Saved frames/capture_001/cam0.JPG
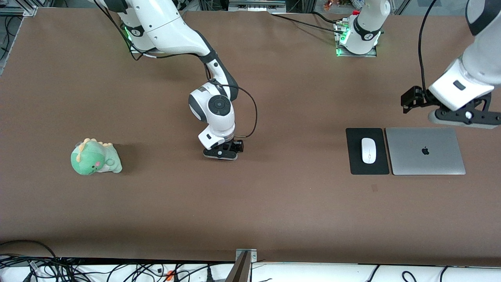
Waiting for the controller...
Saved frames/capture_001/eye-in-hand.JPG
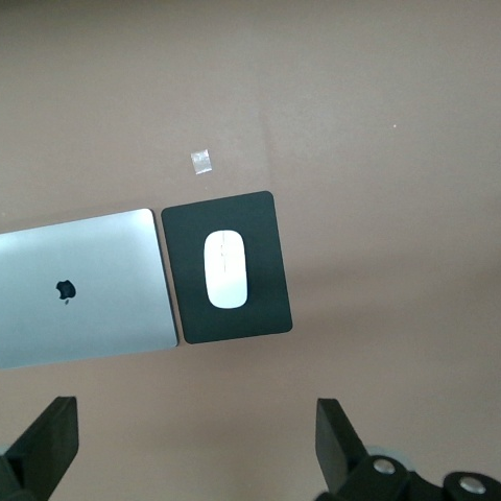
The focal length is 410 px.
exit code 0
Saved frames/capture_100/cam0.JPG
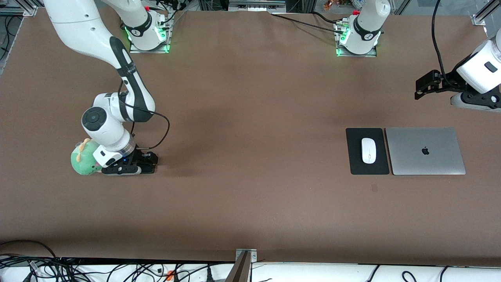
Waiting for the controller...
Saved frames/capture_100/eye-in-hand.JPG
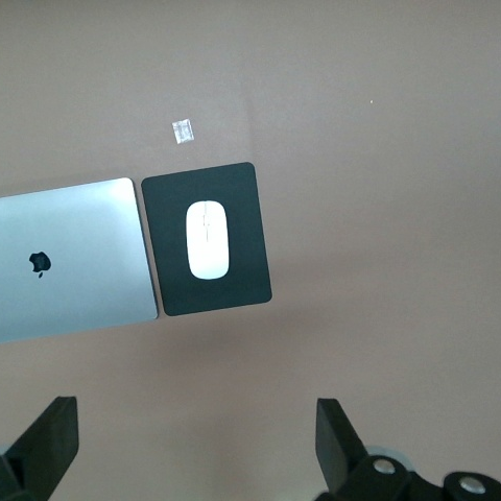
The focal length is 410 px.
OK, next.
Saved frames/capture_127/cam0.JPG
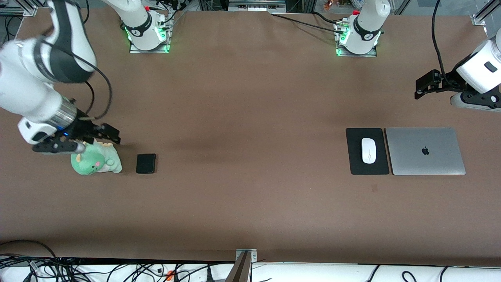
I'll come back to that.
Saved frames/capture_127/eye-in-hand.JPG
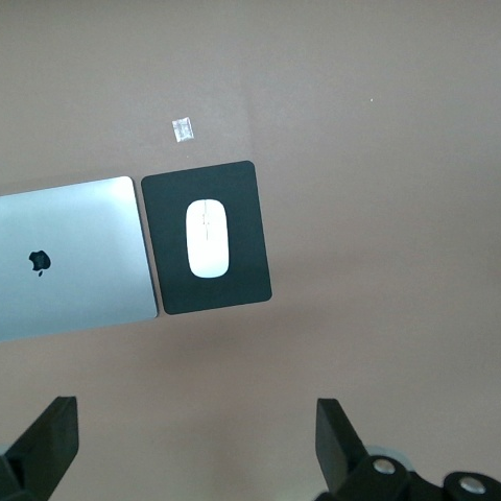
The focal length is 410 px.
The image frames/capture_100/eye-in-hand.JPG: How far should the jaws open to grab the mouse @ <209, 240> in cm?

6.0

